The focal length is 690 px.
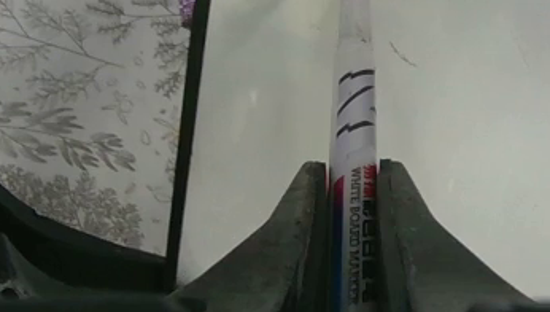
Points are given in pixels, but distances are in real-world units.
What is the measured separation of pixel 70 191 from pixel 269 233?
13.98 inches

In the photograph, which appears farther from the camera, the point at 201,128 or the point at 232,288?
the point at 201,128

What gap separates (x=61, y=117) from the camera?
1.452 feet

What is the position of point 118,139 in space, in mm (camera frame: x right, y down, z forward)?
(-95, -11, 438)

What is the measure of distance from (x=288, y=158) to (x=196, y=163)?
0.127ft

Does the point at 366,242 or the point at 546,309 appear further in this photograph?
the point at 366,242

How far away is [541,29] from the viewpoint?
0.206 meters

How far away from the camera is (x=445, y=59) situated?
221 millimetres

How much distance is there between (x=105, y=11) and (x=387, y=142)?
267mm

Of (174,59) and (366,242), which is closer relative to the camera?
(366,242)

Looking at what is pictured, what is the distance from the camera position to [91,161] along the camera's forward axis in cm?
43.7

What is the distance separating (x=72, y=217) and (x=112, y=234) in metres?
0.026

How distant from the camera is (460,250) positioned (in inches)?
3.63

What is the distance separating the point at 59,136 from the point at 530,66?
0.312m

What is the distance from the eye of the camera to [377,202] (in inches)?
4.51

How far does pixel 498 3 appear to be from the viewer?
205mm

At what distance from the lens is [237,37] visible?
239 mm

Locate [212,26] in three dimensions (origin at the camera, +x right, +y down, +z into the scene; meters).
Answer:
(-0.021, -0.045, 0.239)

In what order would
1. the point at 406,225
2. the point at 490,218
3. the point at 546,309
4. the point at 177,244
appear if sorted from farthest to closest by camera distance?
the point at 177,244, the point at 490,218, the point at 406,225, the point at 546,309

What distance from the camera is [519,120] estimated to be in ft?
0.743

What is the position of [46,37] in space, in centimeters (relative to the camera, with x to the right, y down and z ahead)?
(-14.3, -7.6, 45.1)

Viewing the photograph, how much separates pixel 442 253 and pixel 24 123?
395 millimetres

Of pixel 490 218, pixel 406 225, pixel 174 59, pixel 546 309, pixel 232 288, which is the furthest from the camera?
pixel 174 59
